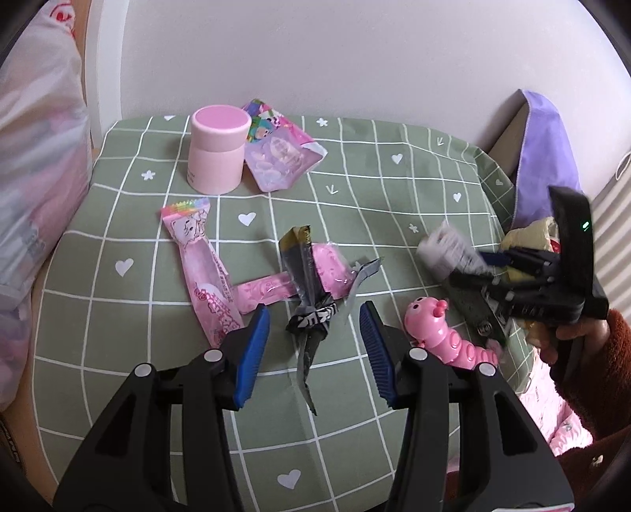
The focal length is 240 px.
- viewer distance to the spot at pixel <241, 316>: 15 cm
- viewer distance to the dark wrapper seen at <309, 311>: 15 cm
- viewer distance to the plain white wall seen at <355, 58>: 22 cm
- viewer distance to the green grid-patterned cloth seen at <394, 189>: 29 cm
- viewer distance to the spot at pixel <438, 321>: 17 cm
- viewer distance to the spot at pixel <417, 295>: 22 cm
